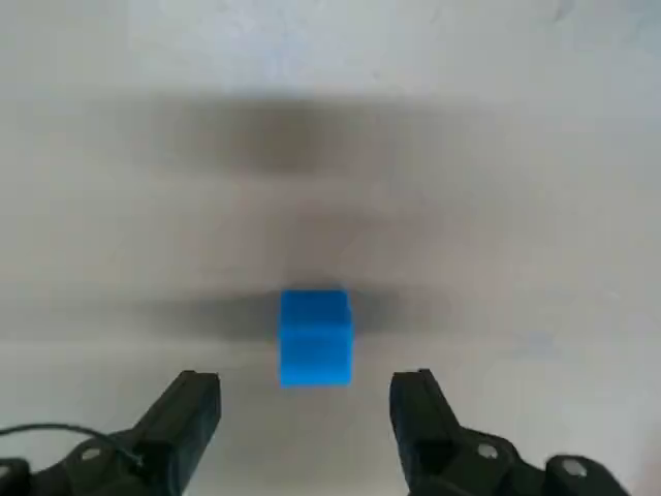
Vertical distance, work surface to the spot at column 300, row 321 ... 28 mm
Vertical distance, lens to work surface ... 195 mm
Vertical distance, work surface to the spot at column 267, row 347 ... 0 mm
